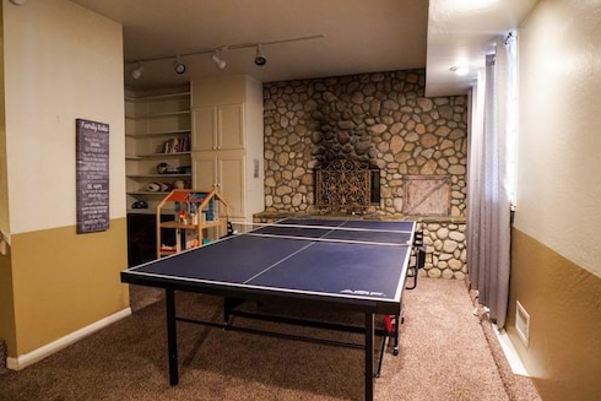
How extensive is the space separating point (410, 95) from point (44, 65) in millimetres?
3810

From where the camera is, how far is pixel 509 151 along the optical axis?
103 inches

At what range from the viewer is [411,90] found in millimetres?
4616

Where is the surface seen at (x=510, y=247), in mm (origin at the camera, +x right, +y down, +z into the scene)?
(1465, 322, 2651)

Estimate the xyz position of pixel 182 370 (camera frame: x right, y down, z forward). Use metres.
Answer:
(-0.75, 1.07, 2.36)

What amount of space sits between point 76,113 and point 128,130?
297 cm

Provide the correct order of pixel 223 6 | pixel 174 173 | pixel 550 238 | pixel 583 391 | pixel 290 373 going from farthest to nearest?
pixel 174 173
pixel 223 6
pixel 290 373
pixel 550 238
pixel 583 391

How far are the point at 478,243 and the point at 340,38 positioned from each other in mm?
2258

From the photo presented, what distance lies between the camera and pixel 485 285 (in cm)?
304

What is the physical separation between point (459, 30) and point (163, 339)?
10.0 ft

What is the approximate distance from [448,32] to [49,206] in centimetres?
303

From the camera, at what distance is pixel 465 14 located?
7.44ft

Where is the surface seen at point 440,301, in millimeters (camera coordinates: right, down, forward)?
(1364, 975, 3699)

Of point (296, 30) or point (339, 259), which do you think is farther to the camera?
point (296, 30)

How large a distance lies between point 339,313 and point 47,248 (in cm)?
235

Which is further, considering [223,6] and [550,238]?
[223,6]

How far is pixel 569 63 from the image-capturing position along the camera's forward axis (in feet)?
5.49

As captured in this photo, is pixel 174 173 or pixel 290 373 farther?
pixel 174 173

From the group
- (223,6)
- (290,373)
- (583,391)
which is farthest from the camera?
(223,6)

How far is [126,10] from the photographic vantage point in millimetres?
2815

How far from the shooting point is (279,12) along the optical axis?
2.91 meters

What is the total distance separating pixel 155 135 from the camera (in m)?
5.50

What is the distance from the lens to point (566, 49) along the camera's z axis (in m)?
1.71
